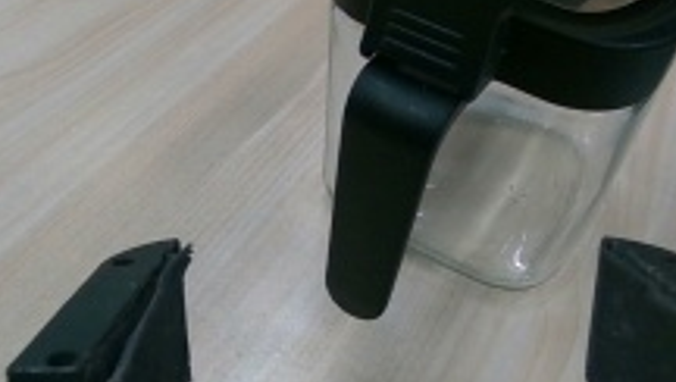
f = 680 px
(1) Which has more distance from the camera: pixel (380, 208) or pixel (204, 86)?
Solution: pixel (204, 86)
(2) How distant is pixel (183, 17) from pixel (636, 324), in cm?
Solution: 21.4 centimeters
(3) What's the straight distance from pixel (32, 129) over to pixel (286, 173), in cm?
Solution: 8.2 centimeters
